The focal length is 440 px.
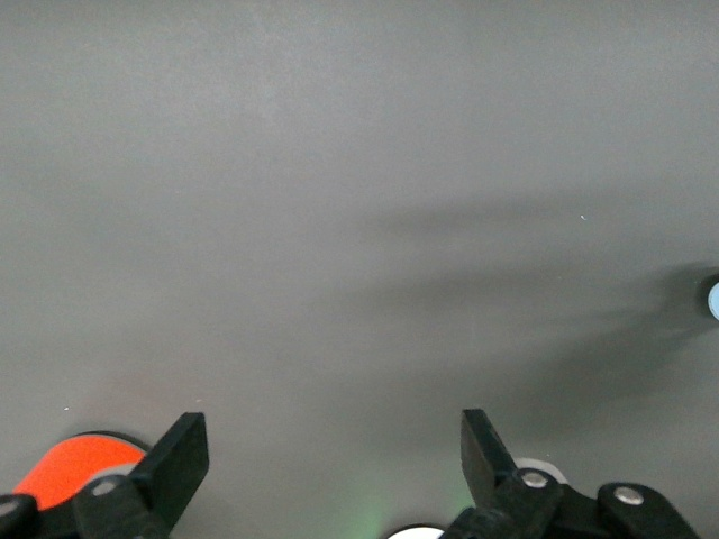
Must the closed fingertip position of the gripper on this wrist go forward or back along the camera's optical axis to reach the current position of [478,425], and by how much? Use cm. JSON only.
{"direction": "back", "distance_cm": 2.9}

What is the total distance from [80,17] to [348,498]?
69.2cm

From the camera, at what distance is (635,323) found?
56.2 centimetres

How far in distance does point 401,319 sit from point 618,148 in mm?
320

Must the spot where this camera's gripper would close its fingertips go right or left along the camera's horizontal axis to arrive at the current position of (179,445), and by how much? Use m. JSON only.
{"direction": "left", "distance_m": 0.045}

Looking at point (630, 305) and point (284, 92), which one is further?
point (630, 305)

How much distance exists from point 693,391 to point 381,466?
44.7 centimetres

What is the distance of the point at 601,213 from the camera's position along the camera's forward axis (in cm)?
51.4

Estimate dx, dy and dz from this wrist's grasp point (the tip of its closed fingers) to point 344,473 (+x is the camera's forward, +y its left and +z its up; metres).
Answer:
(0.474, 0.017, -0.231)

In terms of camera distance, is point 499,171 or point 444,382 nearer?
point 499,171

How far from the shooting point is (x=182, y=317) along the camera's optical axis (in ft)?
1.83

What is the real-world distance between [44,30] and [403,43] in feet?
1.23

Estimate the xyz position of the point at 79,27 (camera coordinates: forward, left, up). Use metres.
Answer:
(0.449, 0.295, 0.257)

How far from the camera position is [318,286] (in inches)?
21.40

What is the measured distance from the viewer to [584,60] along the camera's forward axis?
46.0cm

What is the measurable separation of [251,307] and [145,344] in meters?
0.15

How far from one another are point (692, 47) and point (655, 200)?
0.16m

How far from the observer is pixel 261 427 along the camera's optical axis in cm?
61.2

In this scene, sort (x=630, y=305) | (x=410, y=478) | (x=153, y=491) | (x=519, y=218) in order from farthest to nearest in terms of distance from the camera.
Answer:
(x=410, y=478) → (x=630, y=305) → (x=519, y=218) → (x=153, y=491)

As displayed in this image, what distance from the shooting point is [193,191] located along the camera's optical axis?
1.656ft

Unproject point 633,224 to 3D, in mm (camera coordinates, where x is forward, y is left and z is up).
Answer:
(518, -324, 60)

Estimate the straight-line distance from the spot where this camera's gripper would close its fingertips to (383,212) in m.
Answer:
0.38

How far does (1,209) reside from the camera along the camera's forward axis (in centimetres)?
51.0

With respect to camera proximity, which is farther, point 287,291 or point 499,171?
point 287,291

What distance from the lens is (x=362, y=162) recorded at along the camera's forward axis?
0.49 metres

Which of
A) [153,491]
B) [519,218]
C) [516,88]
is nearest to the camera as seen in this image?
[153,491]

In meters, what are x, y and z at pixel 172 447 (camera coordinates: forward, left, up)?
(0.126, 0.056, -0.050)
